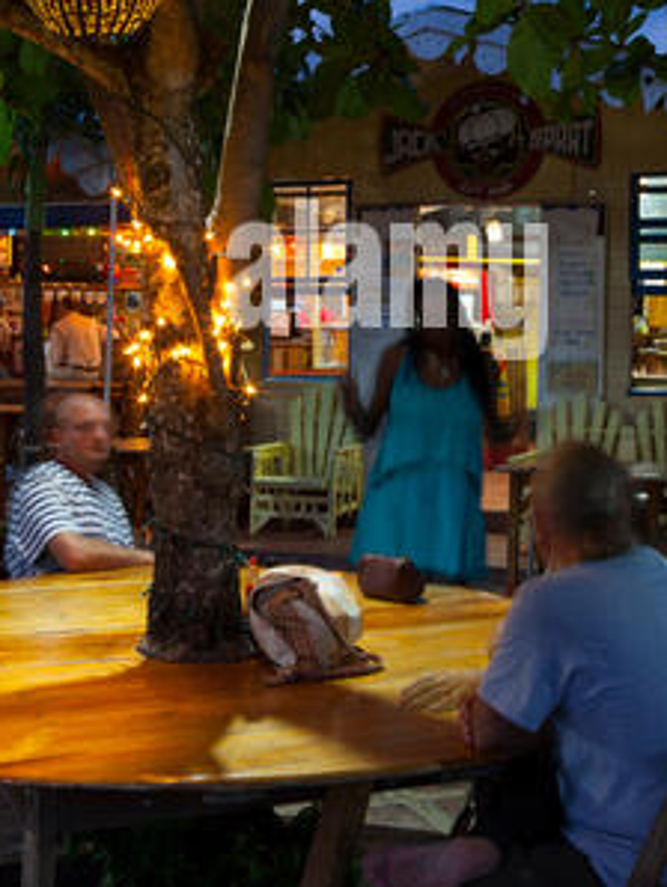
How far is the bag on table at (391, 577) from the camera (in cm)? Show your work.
Edges: (357, 577), (425, 584)
Real size ≈ 20.2 cm
Apparent size = √((425 − 357)² + (584 − 577)²) = 68 px
Focal length ≈ 1300 px
Distance from the camera = focal length × real size ÷ apparent size = 1300 × 20.2 ÷ 68 = 386.2 cm
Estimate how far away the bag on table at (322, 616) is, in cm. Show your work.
Edges: (249, 587), (381, 667)
Real size ≈ 35.6 cm
Apparent size = √((381 − 249)² + (667 − 587)²) = 154 px
Distance from the camera = focal length × real size ÷ apparent size = 1300 × 35.6 ÷ 154 = 300.5 cm
